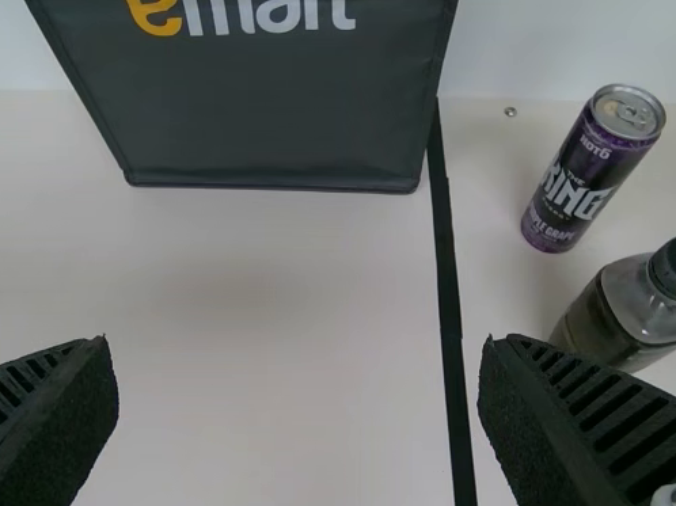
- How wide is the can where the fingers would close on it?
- 0.056 m
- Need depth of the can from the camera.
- 0.412 m
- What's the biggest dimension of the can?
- 0.154 m
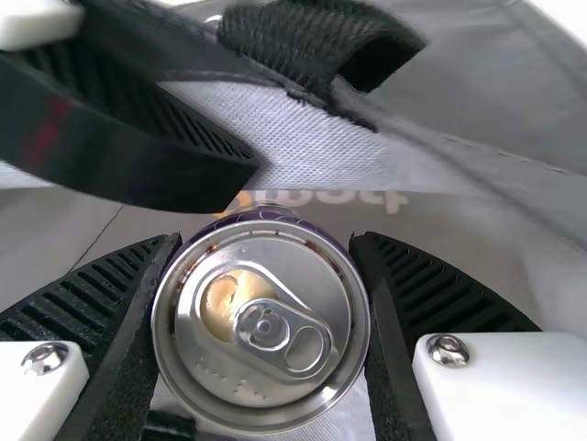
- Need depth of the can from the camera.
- 0.092 m
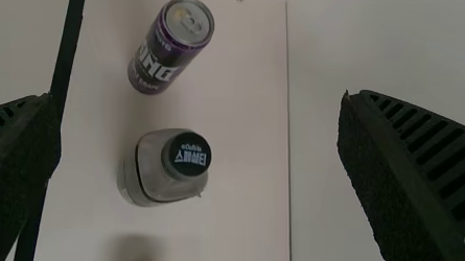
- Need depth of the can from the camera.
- 0.398 m
